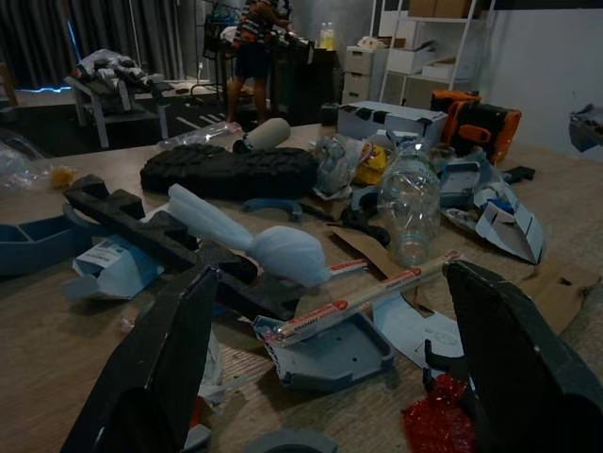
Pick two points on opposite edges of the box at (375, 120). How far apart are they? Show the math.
True span ≈ 18.0 cm
Endpoints: (339, 118), (444, 124)
Apparent span = √((444 - 339)² + (124 - 118)²) = 105 px
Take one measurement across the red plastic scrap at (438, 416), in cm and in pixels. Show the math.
True span ≈ 3.4 cm
Endpoints: (402, 424), (463, 412)
Apparent span = √((463 - 402)² + (424 - 412)²) = 62 px
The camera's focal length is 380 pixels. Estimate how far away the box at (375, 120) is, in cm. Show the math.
Depth = focal length × true span / apparent span = 380 × 18.0 / 105 = 65.1 cm
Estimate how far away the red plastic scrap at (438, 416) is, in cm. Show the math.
Depth = focal length × true span / apparent span = 380 × 3.4 / 62 = 20.8 cm
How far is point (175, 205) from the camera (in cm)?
30.5
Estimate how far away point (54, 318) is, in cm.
25.6
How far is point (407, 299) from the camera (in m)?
0.288
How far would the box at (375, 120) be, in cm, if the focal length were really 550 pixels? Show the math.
Depth = focal length × true span / apparent span = 550 × 18.0 / 105 = 94.3 cm
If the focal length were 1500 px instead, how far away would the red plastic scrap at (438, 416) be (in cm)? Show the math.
Depth = focal length × true span / apparent span = 1500 × 3.4 / 62 = 82.3 cm
